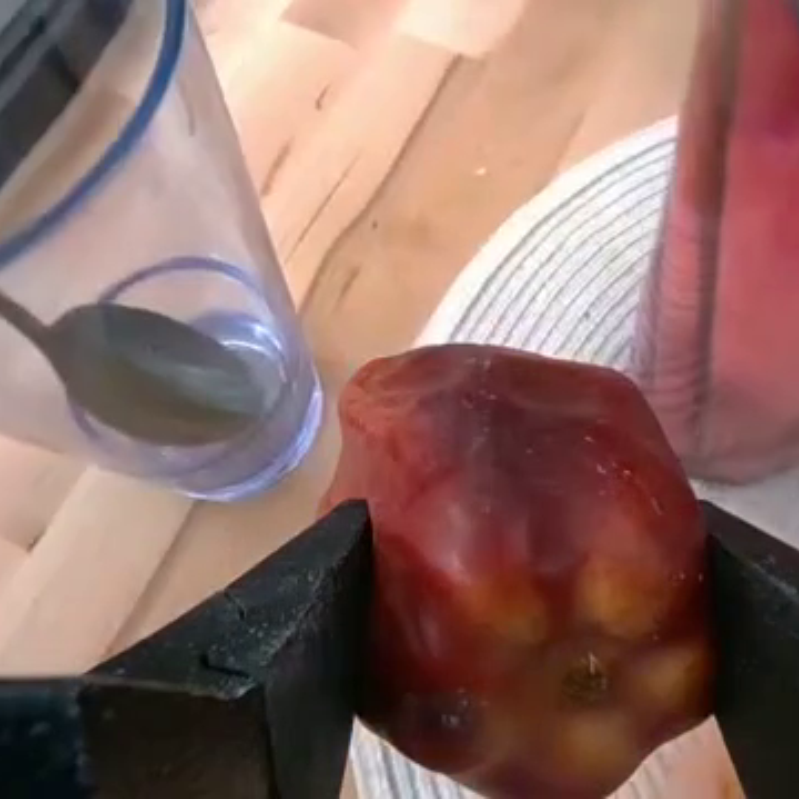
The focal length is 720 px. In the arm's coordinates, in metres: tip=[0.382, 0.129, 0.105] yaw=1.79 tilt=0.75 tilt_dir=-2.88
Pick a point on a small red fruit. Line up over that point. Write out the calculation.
Small red fruit: at (538, 564)
Where the gripper would land: (528, 531)
Error right in the image ≈ 0.000 m
Error up in the image ≈ -0.010 m
Image right, in the arm's axes = (cos(yaw), sin(yaw)) = (cos(1.79), sin(1.79)) = (-0.217, 0.976)
Image up, in the arm's axes = (-sin(yaw), cos(yaw)) = (-0.976, -0.217)
Move = error right × image right + error up × image up = 0.000 × (-0.217, 0.976) + (-0.010) × (-0.976, -0.217) = (0.010, 0.002) m
Goal = tip + move = (0.382, 0.129) + (0.010, 0.002) = (0.392, 0.131) m
Length of the move = √(0.010² + 0.002²) = 0.010 m
Lined up already (within 0.02 m)? 0.010 < 0.02, so yes
